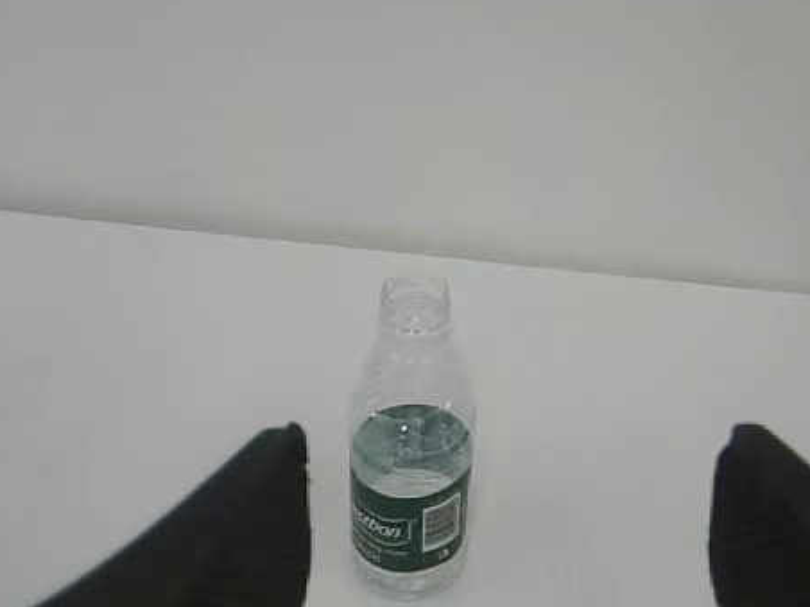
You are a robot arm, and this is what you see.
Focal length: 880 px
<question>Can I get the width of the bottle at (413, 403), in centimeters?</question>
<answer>5.4 centimeters</answer>
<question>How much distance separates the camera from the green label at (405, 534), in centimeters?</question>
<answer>41.1 centimeters</answer>
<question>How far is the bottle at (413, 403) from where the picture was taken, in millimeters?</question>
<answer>385 millimeters</answer>
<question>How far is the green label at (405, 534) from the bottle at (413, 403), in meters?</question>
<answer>0.070 meters</answer>
